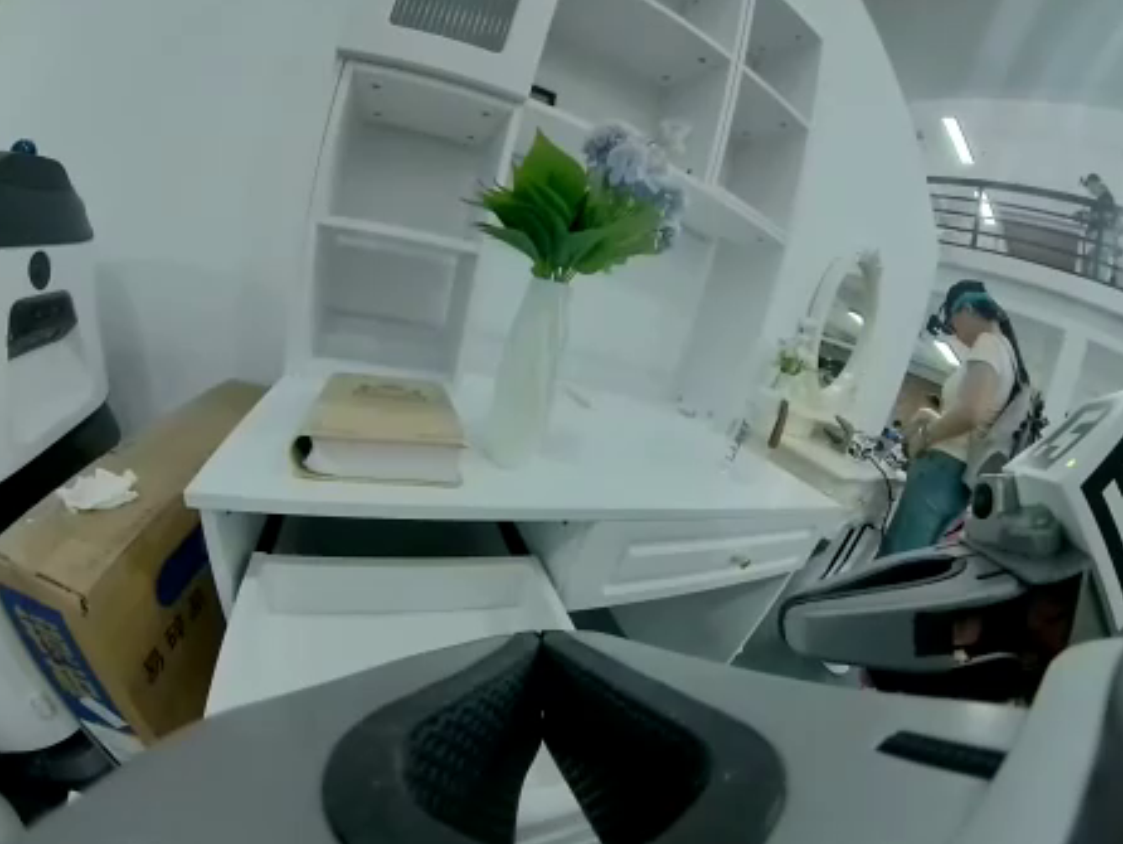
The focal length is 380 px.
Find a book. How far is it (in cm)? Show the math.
Location: (368, 429)
Endpoints: (305, 423), (460, 434)
Apparent size = sqrt((460 - 305)**2 + (434 - 423)**2) = 155 px
True size ~ 14.9 cm
Depth = focal length * true size / apparent size = 380 * 14.9 / 155 = 36.5 cm
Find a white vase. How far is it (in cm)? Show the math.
Location: (532, 353)
Endpoints: (510, 463), (546, 280)
Apparent size = sqrt((546 - 510)**2 + (463 - 280)**2) = 187 px
True size ~ 20.1 cm
Depth = focal length * true size / apparent size = 380 * 20.1 / 187 = 40.8 cm
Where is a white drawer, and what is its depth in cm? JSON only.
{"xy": [605, 563], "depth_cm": 45.9}
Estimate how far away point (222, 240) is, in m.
0.605
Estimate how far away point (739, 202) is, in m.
0.673
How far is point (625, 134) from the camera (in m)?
0.303
